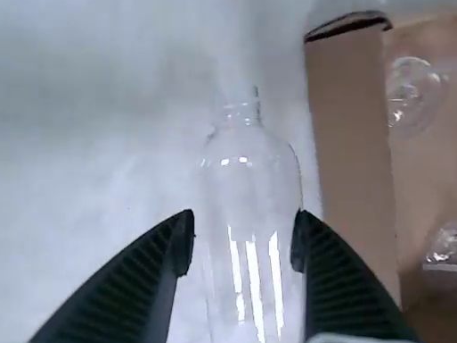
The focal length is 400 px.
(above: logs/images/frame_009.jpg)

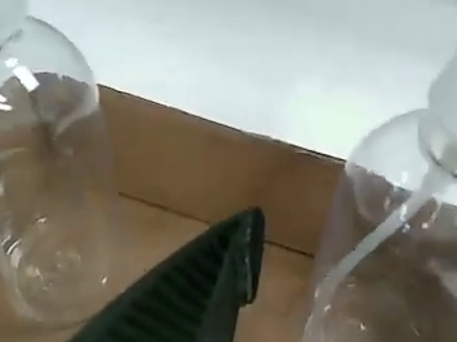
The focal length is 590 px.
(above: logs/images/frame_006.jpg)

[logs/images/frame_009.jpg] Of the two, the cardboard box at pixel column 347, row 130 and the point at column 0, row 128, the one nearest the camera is the point at column 0, row 128.
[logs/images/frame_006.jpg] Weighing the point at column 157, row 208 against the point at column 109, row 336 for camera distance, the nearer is the point at column 109, row 336.
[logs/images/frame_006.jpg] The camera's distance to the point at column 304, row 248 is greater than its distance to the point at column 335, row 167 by 0.033 m.
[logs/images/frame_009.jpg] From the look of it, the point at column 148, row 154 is 0.172 m from the camera.
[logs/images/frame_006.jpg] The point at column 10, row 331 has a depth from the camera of 0.219 m.
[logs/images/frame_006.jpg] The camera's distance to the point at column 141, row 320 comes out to 0.099 m.
